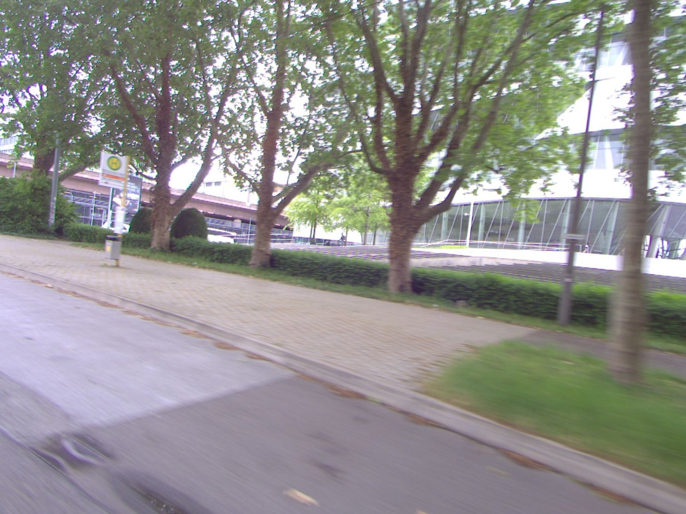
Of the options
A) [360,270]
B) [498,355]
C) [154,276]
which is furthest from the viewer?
[360,270]

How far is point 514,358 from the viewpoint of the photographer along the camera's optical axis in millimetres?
5646

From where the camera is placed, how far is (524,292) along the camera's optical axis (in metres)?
13.1

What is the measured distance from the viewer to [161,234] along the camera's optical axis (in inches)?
889

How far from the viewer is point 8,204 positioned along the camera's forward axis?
2809 centimetres

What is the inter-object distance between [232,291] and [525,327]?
7946 mm

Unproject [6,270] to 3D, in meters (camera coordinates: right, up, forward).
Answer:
(-8.78, -0.35, 11.67)

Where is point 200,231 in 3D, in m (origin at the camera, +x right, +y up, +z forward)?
(-8.03, 1.35, 24.51)

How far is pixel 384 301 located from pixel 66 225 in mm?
26891

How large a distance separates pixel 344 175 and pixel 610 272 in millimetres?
15847

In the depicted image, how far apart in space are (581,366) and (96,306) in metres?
8.52

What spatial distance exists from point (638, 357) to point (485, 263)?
73.1 feet

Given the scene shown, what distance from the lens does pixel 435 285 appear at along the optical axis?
1506cm

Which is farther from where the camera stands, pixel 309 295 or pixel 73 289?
pixel 309 295

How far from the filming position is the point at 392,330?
25.5ft

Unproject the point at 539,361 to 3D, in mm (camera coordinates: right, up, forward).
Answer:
(3032, -1550, 6301)

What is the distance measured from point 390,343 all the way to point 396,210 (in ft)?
28.8

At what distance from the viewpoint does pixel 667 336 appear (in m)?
11.0

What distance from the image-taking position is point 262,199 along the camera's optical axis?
737 inches

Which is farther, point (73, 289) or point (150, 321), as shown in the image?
point (73, 289)

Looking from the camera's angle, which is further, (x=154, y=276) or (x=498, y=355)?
(x=154, y=276)

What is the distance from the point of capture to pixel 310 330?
712cm

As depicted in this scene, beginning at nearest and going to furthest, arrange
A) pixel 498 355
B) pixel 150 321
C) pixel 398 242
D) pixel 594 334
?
pixel 498 355
pixel 150 321
pixel 594 334
pixel 398 242
